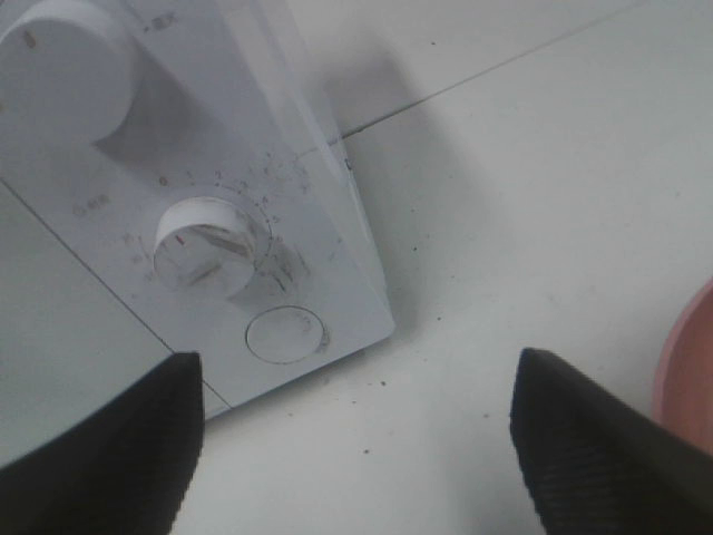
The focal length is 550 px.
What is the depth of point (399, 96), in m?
0.49
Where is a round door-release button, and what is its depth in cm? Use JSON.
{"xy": [286, 332], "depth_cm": 25.4}
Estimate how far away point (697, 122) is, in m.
0.32
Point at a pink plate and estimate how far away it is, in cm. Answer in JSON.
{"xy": [690, 369], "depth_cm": 19.3}
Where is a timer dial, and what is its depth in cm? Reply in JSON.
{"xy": [206, 246], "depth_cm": 20.1}
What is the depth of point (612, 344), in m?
0.23
